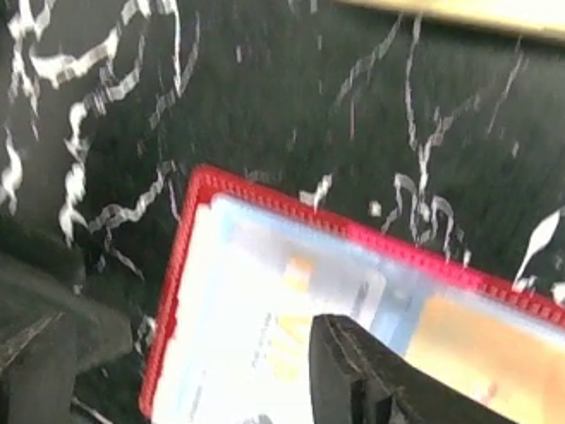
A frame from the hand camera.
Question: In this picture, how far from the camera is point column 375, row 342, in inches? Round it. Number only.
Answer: 5

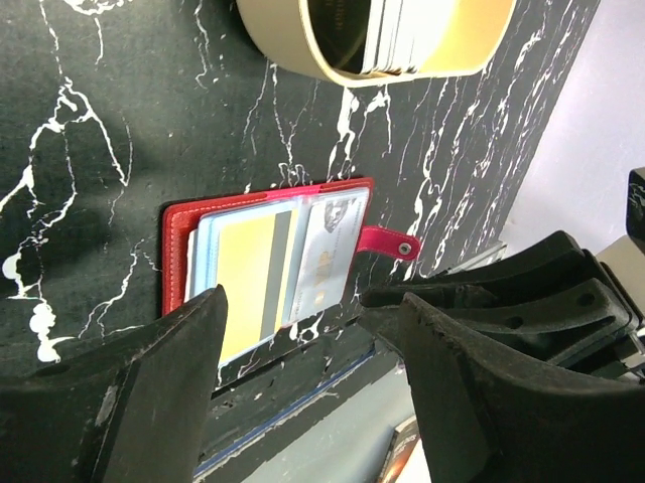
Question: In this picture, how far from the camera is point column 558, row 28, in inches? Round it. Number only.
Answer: 18

